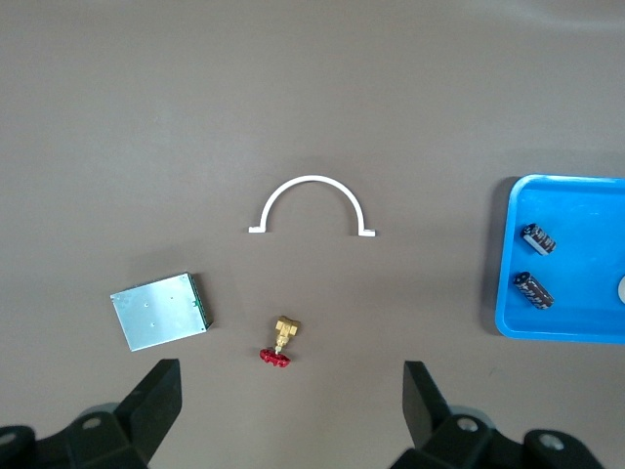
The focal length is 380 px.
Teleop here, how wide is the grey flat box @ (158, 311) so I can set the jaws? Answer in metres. about 0.136 m
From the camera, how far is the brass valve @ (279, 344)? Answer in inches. about 24.2 in
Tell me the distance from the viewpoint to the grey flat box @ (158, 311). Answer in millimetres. about 598 mm
